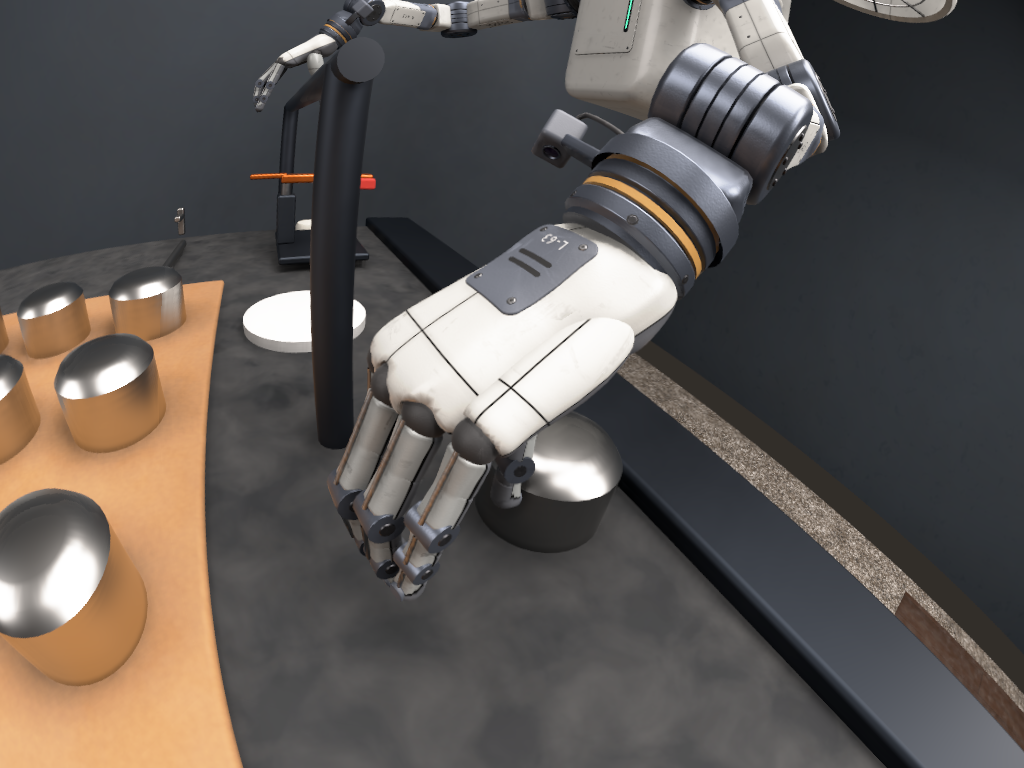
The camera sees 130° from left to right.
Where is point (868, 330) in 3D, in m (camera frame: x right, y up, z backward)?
(1.450, 0.218, -1.422)

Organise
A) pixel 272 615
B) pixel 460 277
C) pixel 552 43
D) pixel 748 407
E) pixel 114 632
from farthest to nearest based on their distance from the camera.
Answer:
pixel 748 407, pixel 552 43, pixel 460 277, pixel 272 615, pixel 114 632

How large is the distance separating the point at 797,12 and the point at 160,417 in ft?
8.405

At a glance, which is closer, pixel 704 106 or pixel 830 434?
pixel 704 106

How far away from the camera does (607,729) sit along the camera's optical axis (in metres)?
0.167

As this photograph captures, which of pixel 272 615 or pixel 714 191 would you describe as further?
pixel 272 615

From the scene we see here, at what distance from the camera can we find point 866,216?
4.382ft

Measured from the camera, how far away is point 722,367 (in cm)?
210.9

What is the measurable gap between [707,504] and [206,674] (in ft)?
1.055

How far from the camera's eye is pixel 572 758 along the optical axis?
0.153m

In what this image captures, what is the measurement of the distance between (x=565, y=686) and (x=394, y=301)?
0.479 meters

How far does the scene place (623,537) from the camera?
0.282 meters

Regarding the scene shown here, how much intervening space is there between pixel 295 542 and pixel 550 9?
88.2 centimetres

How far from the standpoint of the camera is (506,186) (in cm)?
151.9

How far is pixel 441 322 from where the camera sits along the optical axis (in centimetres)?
14.8

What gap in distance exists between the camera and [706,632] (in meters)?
0.221

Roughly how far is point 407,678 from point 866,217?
2050 mm

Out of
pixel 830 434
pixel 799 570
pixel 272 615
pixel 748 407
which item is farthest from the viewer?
pixel 748 407

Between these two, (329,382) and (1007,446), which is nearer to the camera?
(329,382)

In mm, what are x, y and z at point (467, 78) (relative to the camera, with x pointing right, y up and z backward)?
(-145, 992, -1226)

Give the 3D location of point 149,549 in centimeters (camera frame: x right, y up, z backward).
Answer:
(-20.3, -9.3, -18.2)

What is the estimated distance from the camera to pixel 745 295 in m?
1.932

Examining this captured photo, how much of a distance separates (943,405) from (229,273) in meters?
2.163
